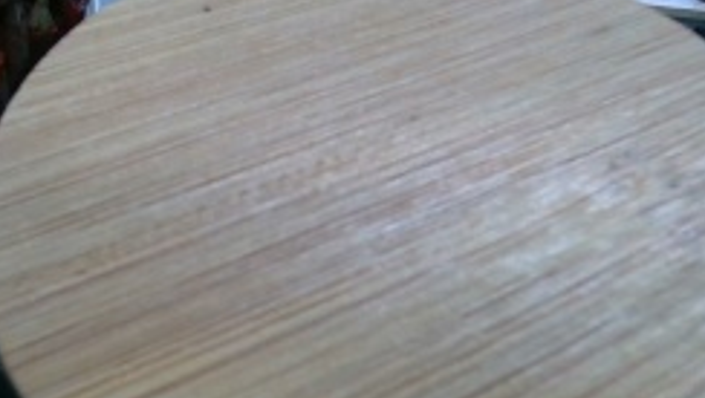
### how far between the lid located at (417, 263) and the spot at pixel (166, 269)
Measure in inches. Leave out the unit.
1.0

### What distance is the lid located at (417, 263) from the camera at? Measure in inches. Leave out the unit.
2.5

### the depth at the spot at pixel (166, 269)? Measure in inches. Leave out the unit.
2.3

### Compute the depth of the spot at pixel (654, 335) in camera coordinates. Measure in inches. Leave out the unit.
2.5

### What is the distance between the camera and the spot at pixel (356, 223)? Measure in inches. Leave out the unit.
2.6

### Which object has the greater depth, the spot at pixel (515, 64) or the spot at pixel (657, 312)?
spot at pixel (515, 64)

